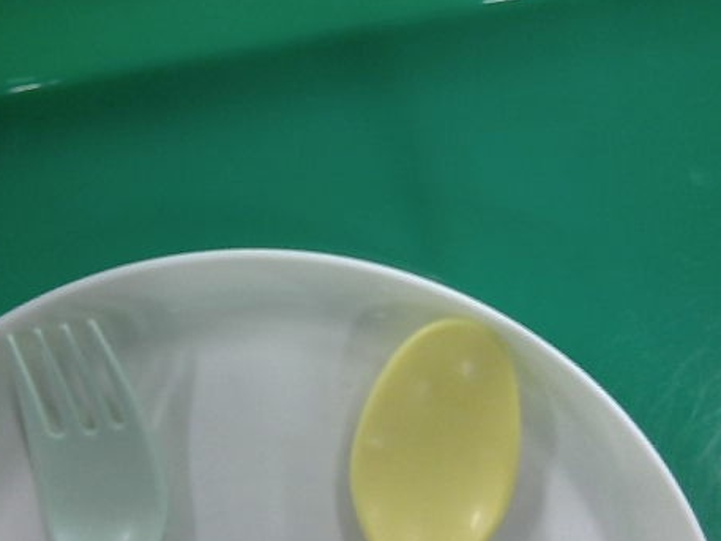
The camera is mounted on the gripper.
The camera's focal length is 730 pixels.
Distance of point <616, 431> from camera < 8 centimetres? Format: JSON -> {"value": false}
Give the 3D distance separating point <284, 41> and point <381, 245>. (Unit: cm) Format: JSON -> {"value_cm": 4.6}
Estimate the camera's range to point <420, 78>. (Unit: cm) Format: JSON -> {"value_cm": 15.3}
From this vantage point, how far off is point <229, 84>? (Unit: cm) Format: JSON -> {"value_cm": 15.3}
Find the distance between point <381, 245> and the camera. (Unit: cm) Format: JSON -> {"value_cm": 15.5}
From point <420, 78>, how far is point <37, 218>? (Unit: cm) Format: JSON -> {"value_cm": 8.5}
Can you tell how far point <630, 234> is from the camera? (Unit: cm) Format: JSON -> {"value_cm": 15.4}
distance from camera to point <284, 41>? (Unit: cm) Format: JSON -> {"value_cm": 15.1}
